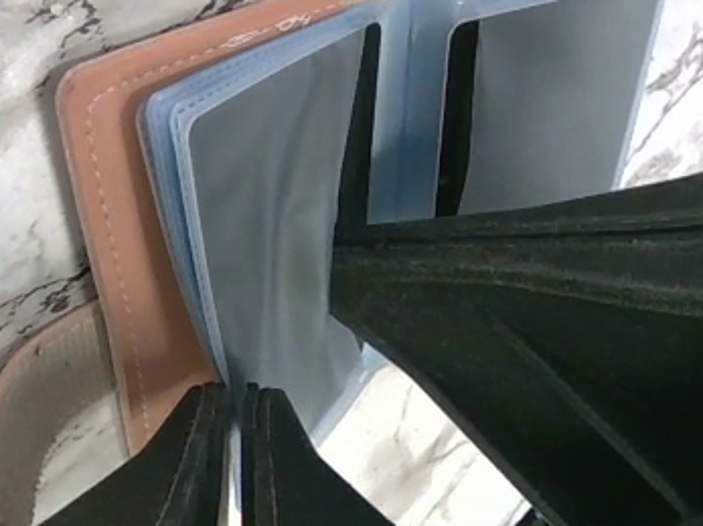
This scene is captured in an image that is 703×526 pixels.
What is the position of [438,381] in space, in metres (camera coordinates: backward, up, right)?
(-0.157, -0.023, 0.017)

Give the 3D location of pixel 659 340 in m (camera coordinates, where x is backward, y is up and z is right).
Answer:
(-0.129, -0.012, 0.048)

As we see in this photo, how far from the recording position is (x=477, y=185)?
186 millimetres

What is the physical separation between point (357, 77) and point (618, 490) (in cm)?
9.0

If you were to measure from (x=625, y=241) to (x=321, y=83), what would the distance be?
0.059 metres

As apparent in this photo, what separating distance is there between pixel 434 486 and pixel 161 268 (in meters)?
0.179

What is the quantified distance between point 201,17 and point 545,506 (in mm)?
110

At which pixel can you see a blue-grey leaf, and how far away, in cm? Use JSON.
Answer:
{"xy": [260, 193], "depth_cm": 14.2}

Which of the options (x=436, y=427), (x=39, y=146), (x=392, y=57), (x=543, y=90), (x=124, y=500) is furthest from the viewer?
(x=436, y=427)

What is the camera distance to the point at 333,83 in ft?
0.486

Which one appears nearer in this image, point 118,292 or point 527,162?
point 118,292

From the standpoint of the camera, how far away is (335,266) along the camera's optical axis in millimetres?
155

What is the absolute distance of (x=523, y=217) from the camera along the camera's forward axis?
0.147m

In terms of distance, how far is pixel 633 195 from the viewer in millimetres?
143

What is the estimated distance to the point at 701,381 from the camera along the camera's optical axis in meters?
0.129

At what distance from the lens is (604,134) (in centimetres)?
20.0

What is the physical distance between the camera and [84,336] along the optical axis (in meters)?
0.136

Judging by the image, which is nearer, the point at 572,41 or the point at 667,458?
the point at 667,458
